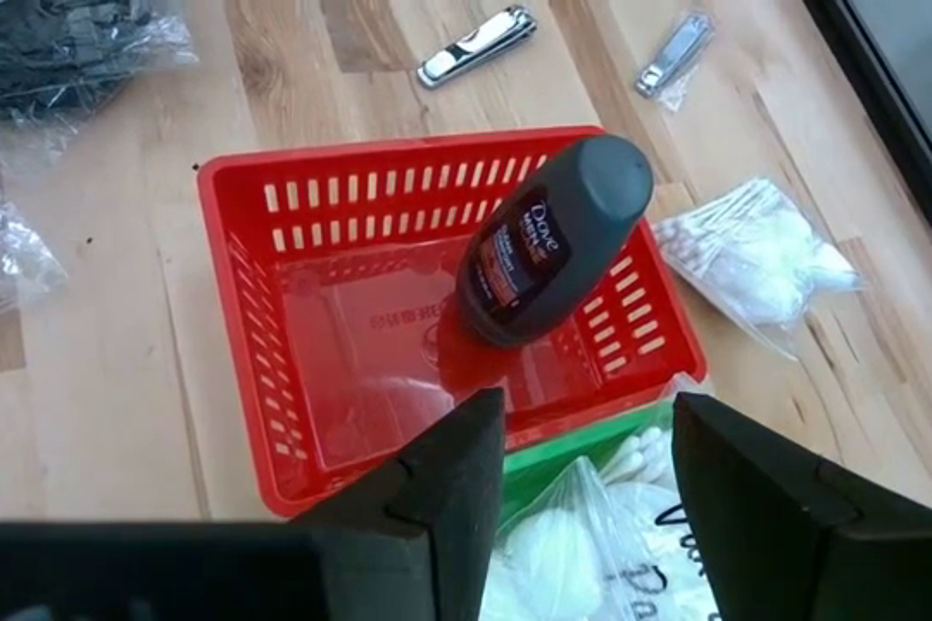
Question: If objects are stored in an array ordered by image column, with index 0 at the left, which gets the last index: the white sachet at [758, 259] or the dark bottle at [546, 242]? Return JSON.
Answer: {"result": "the white sachet"}

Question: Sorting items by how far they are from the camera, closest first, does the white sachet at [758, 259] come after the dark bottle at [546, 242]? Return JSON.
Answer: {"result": "yes"}

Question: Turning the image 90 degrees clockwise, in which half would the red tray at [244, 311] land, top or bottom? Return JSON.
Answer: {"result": "top"}

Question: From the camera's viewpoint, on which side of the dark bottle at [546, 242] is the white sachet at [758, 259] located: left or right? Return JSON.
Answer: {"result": "right"}

